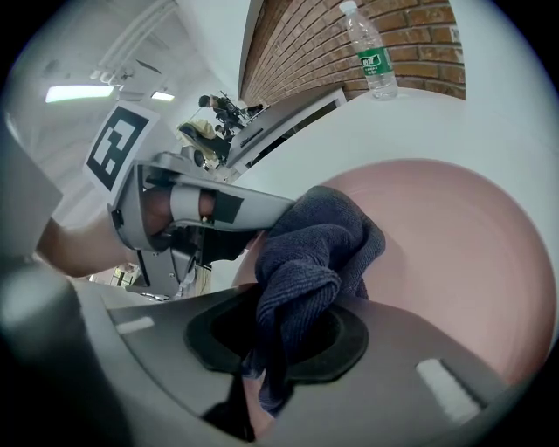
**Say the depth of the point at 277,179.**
Roughly 238 mm from the viewpoint.

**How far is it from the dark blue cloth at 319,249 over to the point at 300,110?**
Best guess: 751 mm.

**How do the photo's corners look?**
Dark, from lens vignetting

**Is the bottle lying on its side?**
No, it's standing upright

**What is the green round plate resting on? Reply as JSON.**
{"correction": "the round plate is pink, not green", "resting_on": "a white surface"}

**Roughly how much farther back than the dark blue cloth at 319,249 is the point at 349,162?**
Looks like 75 mm.

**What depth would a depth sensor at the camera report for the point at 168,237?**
Depth: 92 mm.

